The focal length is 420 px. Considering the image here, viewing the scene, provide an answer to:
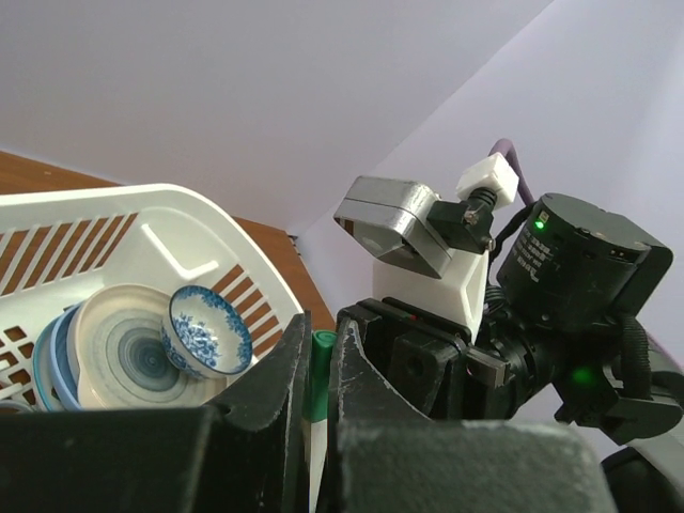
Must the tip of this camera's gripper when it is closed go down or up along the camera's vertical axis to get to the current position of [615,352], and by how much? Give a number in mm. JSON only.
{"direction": "down", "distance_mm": 26}

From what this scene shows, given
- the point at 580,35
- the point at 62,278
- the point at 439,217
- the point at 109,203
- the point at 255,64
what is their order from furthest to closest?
the point at 580,35 → the point at 255,64 → the point at 62,278 → the point at 109,203 → the point at 439,217

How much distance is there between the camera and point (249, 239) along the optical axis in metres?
0.572

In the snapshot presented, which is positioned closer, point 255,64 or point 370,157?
point 255,64

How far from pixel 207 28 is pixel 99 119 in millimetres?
205

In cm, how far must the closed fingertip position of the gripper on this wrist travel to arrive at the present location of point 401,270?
5.3

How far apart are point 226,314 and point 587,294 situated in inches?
17.04

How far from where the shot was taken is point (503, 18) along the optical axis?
0.848 m

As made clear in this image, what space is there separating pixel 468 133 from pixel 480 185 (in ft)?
2.763

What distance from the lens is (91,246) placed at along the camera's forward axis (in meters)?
0.465

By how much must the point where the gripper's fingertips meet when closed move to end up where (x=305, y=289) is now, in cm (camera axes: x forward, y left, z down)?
(80.5, 9.1, 4.2)

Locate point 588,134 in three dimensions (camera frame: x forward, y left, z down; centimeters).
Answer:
(80.0, -46.4, -24.4)

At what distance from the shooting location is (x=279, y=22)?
2.023 feet

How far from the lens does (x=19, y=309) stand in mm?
430

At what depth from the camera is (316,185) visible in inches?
38.94

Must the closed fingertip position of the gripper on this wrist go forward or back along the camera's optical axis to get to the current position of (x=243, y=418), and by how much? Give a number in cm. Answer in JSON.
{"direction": "back", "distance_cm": 8.0}

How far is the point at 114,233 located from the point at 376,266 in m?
0.399

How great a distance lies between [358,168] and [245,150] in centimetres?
31.9

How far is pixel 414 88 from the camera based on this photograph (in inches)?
34.84

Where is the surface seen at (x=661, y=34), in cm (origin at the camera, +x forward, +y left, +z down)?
(75.9, -57.4, -41.4)

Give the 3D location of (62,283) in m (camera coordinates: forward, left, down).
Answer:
(0.472, 0.328, 0.027)

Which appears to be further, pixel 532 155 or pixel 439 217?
pixel 532 155

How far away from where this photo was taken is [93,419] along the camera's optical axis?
3.3 cm

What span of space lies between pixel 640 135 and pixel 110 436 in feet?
3.086

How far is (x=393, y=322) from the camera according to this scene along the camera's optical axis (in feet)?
0.595

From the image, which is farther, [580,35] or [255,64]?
[580,35]

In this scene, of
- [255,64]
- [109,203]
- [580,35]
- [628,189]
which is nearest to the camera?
[109,203]
